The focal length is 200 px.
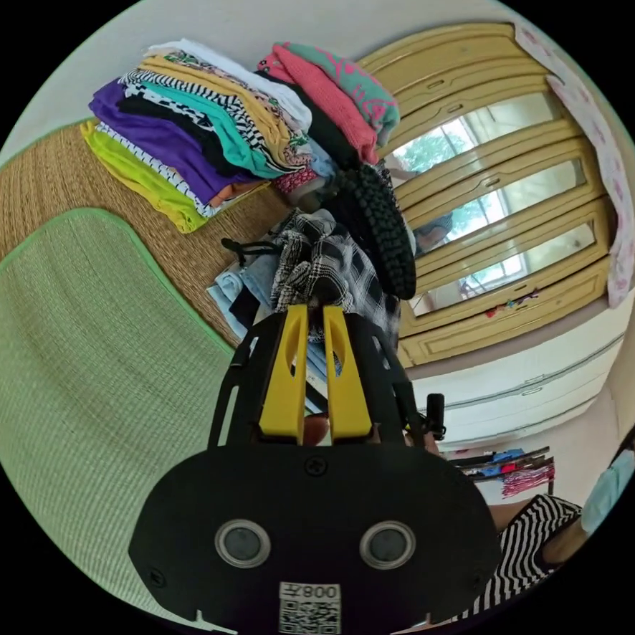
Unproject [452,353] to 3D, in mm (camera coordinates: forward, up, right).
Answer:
(1408, -295, 1092)

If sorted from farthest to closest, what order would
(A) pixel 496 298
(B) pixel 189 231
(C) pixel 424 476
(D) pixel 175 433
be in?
(A) pixel 496 298
(B) pixel 189 231
(D) pixel 175 433
(C) pixel 424 476

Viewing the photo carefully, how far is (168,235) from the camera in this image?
0.928 ft

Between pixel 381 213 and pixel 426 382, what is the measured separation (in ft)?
5.18

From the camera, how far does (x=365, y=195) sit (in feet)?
1.62

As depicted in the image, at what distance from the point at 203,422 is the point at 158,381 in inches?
3.43

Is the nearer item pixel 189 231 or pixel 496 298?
pixel 189 231

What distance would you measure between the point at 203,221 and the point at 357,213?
1.346 feet

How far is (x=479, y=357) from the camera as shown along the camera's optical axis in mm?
1289

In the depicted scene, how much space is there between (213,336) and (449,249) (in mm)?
1193

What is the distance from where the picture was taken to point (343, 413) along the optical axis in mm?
68

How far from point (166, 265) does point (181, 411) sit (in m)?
0.23

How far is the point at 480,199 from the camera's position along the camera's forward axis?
0.73 m

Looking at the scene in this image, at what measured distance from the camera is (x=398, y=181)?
0.84 m

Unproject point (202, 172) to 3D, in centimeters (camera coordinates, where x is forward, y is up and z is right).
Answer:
(22.9, 22.0, -17.5)

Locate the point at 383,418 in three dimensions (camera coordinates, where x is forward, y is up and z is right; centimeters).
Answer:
(6.6, -3.6, 2.4)

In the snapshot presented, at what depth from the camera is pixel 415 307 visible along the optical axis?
1.30 metres

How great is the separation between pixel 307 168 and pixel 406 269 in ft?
1.37

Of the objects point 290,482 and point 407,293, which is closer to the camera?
point 290,482

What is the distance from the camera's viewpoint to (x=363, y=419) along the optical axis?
2.58 inches

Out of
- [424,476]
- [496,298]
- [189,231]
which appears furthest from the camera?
[496,298]

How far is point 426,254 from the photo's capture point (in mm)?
1040

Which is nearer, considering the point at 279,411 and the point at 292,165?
the point at 279,411
